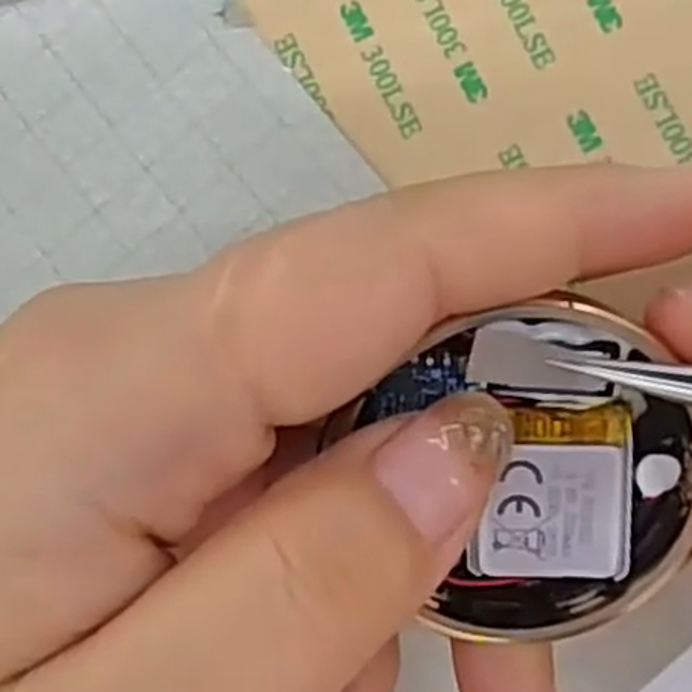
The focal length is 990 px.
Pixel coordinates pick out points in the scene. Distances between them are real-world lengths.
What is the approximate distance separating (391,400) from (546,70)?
83mm

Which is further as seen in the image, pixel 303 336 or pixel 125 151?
pixel 125 151

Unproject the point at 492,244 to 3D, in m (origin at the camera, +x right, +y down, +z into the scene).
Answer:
(0.015, -0.011, 0.107)

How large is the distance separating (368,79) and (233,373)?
9.2 centimetres

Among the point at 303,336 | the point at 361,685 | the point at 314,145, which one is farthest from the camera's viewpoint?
the point at 314,145

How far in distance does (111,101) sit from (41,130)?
14 millimetres

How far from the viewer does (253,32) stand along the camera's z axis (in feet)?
0.56

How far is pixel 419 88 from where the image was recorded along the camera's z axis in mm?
174

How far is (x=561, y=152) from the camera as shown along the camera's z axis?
17.4 cm

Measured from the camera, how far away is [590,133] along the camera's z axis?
174 mm

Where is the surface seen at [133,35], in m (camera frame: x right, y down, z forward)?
(-0.039, -0.057, 0.173)

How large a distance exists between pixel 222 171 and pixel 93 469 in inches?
3.55

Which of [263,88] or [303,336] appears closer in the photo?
[303,336]

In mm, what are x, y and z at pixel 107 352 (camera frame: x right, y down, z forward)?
(-24, 1, 97)

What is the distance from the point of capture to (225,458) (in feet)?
0.34

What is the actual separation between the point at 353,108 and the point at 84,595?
0.347ft

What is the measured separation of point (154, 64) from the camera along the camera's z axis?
0.567 ft

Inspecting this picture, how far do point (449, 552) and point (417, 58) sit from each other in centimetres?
9.7

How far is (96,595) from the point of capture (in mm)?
95

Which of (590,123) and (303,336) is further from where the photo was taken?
(590,123)

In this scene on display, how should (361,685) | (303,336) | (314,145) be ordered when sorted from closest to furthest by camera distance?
(303,336) → (361,685) → (314,145)

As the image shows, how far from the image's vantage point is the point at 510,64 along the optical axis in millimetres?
174

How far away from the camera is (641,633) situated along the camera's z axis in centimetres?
17.3
